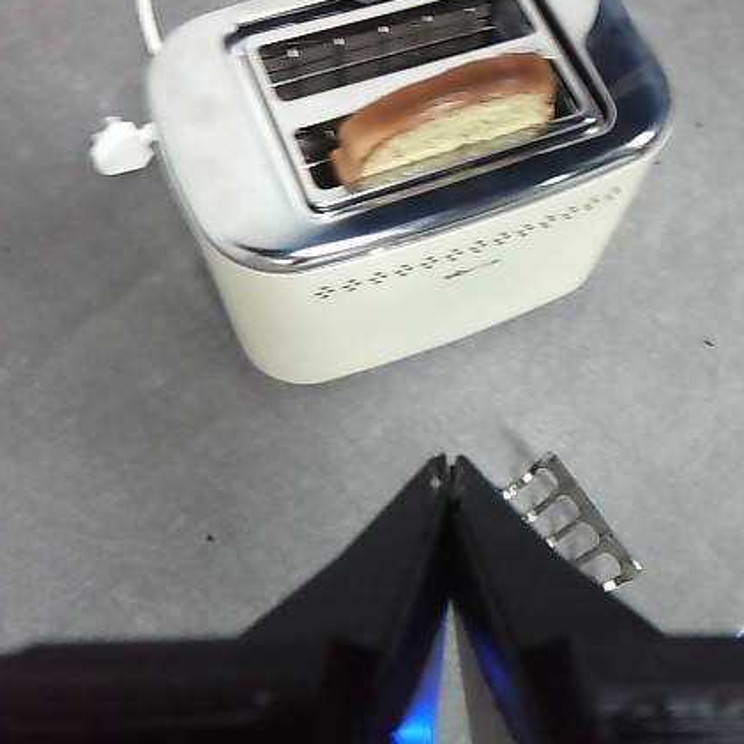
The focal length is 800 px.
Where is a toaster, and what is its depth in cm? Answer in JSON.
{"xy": [338, 280], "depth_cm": 37.4}
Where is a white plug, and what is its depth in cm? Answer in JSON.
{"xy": [122, 144], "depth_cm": 55.5}
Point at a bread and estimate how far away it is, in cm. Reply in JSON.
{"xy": [483, 103], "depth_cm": 35.7}
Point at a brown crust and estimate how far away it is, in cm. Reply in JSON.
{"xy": [511, 73], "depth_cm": 36.0}
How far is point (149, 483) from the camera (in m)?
0.485
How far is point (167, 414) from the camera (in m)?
0.502
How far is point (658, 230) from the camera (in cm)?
59.1
